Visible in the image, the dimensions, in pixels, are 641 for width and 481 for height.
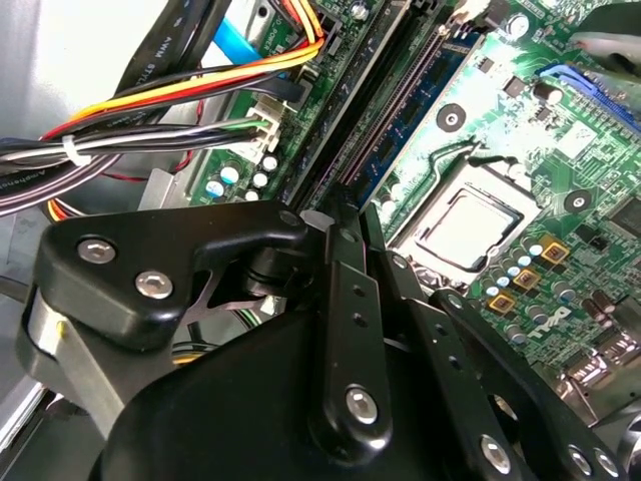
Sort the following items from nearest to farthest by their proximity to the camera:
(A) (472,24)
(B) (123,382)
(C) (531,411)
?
(B) (123,382)
(C) (531,411)
(A) (472,24)

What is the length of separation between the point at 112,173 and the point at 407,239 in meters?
0.146

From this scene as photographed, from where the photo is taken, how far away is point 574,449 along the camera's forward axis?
3.26 inches

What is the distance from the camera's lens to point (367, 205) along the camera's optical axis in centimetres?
16.3

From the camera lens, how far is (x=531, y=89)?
0.155 m

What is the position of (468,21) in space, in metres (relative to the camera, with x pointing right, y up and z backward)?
(0.050, 0.073, -0.132)

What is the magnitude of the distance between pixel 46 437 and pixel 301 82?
0.701 feet

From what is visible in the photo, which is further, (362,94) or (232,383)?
(362,94)

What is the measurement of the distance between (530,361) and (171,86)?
0.242 metres

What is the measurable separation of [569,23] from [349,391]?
0.507 feet

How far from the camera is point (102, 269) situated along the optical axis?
0.071 metres

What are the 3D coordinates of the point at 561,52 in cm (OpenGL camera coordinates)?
(9.2, 7.0, -14.8)

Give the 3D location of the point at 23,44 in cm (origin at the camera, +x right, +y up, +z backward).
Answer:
(-12.7, 8.3, -16.8)

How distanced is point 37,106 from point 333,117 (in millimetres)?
140

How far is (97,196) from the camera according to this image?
0.650ft

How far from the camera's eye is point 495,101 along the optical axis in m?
0.158

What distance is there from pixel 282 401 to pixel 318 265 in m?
0.052

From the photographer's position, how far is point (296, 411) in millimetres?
68

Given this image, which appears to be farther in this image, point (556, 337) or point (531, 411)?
point (556, 337)

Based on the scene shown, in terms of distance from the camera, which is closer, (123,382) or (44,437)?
(123,382)

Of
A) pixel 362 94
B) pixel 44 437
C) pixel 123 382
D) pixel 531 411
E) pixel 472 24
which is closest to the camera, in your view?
pixel 123 382

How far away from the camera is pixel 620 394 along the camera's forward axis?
0.216 meters

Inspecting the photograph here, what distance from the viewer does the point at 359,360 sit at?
7.6cm
